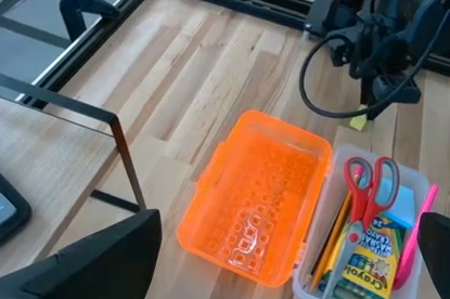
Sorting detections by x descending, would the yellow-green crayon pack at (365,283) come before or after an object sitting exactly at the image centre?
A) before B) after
A) before
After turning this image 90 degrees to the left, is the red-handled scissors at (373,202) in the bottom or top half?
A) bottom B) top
B) top
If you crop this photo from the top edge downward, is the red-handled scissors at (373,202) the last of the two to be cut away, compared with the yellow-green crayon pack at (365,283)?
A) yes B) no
B) no
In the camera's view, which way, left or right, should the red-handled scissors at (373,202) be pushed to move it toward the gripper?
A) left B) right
A) left
